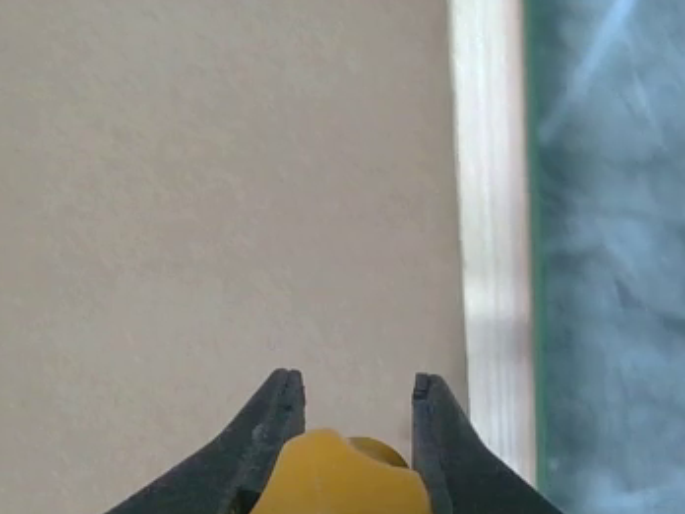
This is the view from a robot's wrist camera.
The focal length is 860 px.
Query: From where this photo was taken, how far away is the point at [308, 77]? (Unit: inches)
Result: 8.0 inches or so.
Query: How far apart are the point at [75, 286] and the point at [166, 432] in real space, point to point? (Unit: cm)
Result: The distance is about 4.7 centimeters.
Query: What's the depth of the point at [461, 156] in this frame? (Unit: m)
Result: Approximately 0.194 meters.
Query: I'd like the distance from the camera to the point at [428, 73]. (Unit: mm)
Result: That's 195 millimeters.
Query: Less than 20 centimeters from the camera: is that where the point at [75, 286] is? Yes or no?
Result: no
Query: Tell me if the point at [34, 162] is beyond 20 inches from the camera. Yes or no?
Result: no
